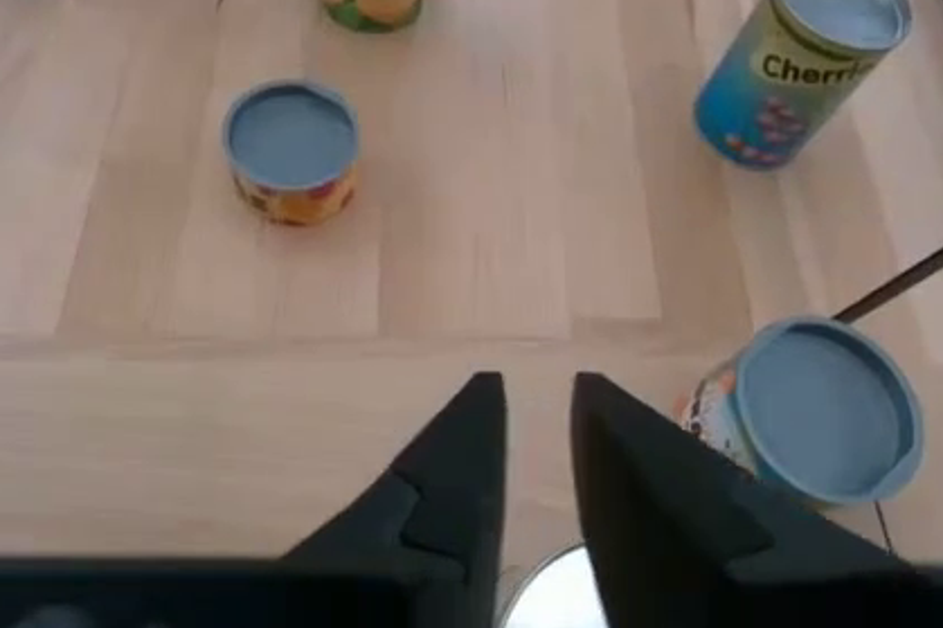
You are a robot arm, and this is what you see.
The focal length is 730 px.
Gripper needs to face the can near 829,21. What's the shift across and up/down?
right: 15.7 centimeters, up: 4.8 centimeters
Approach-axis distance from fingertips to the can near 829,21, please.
about 26.2 centimeters
